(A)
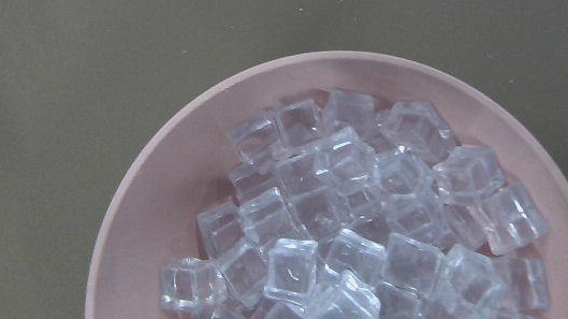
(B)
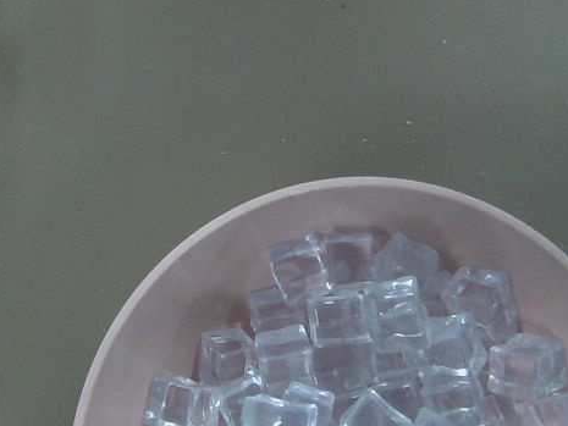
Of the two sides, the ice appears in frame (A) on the left.
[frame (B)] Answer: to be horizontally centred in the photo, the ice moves left.
